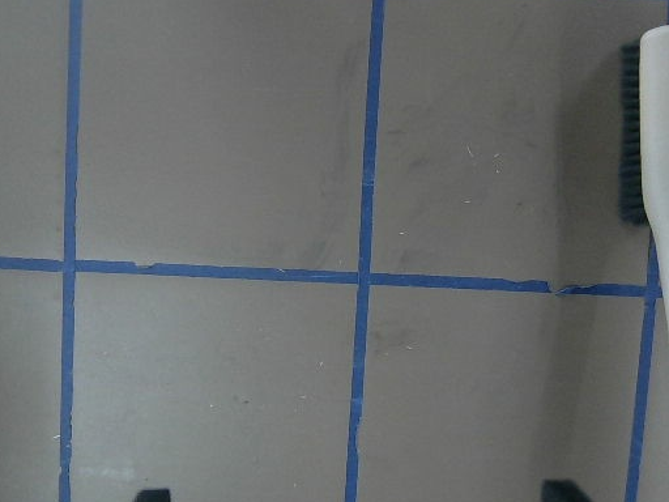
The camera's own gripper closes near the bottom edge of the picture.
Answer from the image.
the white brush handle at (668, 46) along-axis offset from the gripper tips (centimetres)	30.0
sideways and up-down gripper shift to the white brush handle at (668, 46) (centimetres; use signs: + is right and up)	[24.6, 19.7]
